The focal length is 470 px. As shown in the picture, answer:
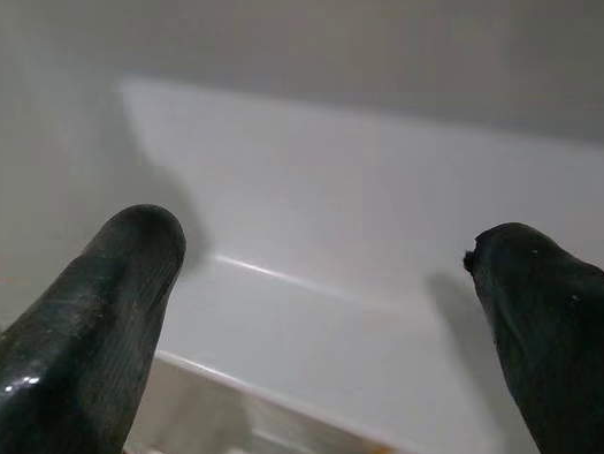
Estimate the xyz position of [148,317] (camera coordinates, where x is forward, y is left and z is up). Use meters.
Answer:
(0.079, 0.026, -0.015)

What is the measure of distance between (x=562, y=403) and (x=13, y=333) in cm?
8.0

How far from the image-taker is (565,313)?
0.071 meters

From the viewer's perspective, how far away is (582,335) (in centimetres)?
6.8

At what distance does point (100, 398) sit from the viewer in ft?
0.209

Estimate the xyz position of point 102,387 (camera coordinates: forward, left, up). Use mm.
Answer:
(64, 28, -22)

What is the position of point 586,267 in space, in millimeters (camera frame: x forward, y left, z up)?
(75, -45, -6)

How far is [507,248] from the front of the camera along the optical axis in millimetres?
89

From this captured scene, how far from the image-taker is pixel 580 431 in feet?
0.227

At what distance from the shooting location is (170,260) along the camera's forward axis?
0.092m

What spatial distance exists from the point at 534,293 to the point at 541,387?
15 mm

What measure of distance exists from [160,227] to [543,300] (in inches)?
2.72

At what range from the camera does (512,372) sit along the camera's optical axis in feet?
0.287

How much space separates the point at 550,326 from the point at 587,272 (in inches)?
0.40

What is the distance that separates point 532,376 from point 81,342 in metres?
0.072

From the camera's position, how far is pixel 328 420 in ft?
0.657

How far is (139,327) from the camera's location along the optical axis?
0.244 feet
